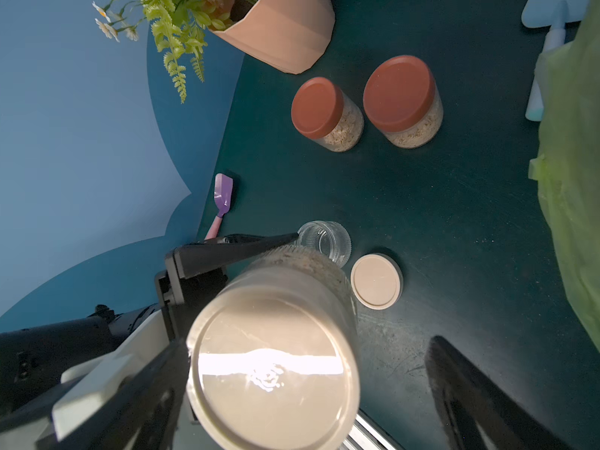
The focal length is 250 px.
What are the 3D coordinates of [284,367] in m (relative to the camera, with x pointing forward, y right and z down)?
(0.111, -0.007, 0.056)

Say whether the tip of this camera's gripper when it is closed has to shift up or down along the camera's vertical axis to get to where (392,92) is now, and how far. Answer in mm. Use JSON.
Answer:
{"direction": "up", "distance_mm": 195}

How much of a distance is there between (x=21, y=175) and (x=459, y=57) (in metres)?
0.770

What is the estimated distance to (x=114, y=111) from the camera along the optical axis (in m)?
0.516

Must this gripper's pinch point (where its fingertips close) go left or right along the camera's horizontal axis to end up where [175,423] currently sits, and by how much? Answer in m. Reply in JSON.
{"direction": "left", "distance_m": 0.046}

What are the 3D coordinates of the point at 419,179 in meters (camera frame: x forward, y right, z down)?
(0.381, 0.182, -0.066)

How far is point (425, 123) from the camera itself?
0.316 metres

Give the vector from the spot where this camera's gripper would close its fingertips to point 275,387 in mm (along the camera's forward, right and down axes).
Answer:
(14, -12, 20)

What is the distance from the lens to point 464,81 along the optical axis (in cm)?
34.8

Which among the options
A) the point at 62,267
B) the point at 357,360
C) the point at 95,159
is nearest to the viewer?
the point at 357,360

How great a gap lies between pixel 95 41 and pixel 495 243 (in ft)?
2.378

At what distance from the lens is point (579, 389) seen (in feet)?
0.932

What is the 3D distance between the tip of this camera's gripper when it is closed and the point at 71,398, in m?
0.096

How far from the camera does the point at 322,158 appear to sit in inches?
18.96

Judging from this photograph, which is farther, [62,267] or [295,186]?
[62,267]

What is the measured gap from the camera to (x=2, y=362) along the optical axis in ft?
0.522

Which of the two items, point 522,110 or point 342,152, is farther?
point 342,152

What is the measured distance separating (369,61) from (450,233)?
0.304 meters

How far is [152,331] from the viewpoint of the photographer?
0.162m

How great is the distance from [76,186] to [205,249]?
1.783 ft

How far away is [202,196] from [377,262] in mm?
542

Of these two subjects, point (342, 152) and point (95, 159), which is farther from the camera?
point (95, 159)

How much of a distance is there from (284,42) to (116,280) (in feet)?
2.209

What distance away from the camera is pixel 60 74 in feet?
1.436

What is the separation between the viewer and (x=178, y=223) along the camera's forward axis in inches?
28.30

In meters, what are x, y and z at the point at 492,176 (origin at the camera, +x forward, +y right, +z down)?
(0.329, 0.255, -0.061)

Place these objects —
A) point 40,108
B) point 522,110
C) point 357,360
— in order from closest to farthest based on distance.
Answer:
point 357,360 < point 522,110 < point 40,108
